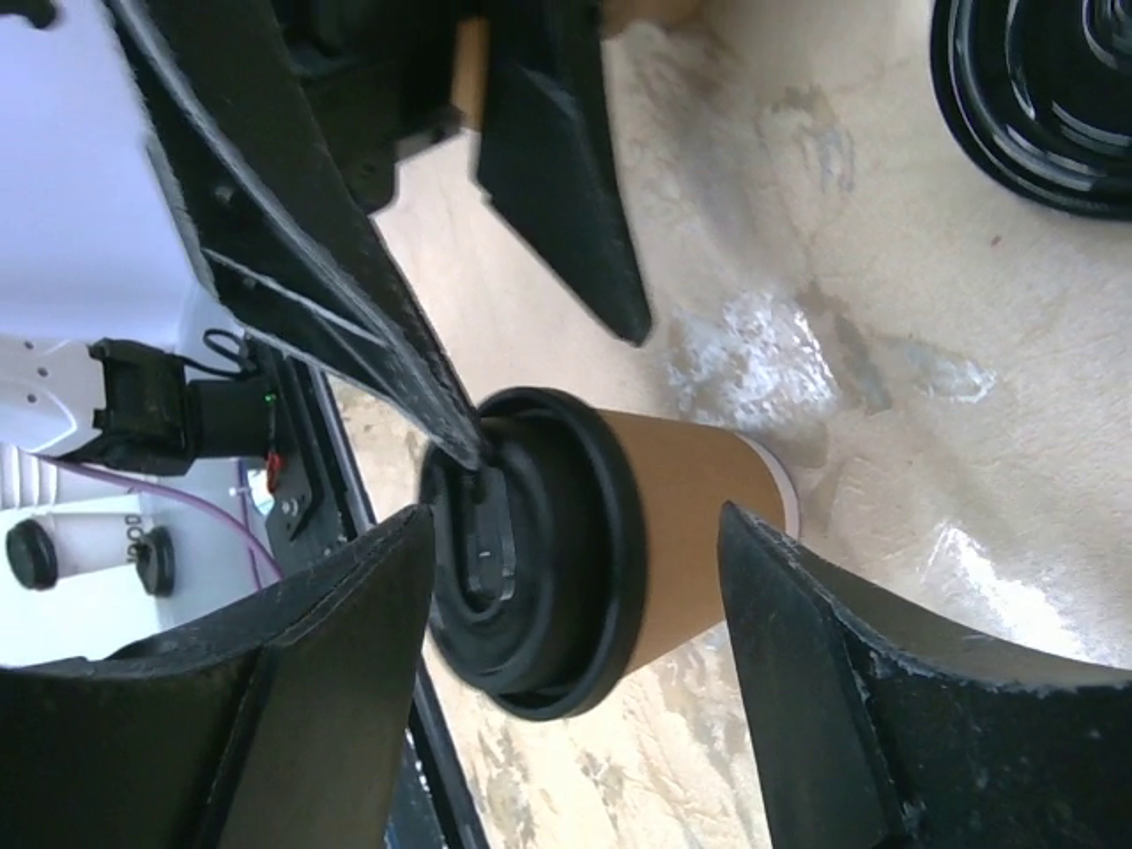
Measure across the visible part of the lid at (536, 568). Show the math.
Actual size ≈ 8.3 cm
Opposite edges: (524, 389), (547, 719)
Apparent size = √((547 − 524)² + (719 − 389)²) = 331 px
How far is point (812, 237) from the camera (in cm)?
22.4
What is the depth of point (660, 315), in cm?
27.2
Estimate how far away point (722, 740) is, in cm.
25.4
